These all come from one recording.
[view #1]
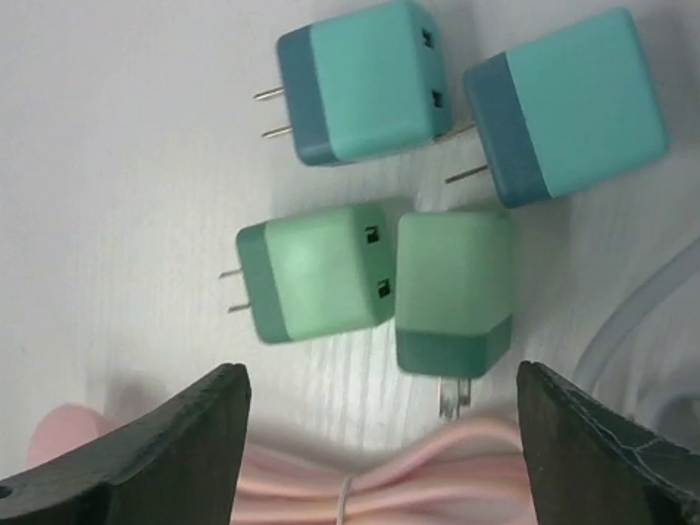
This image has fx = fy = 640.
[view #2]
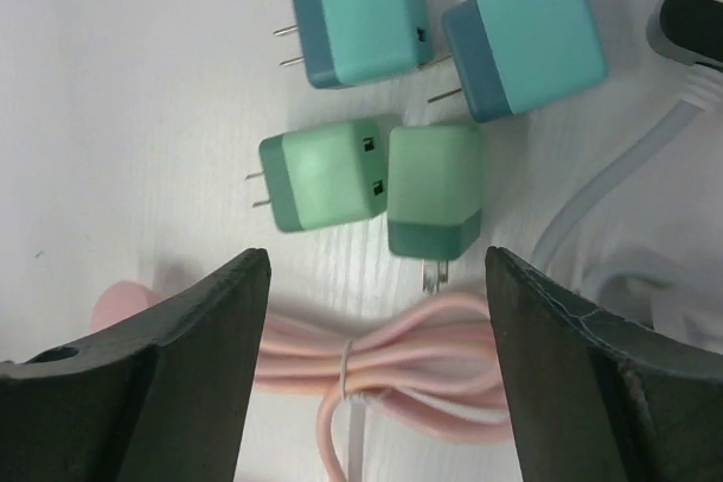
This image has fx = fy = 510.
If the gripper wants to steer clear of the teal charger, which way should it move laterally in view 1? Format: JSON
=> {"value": "left"}
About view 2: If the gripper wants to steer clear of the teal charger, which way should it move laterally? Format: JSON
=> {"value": "left"}
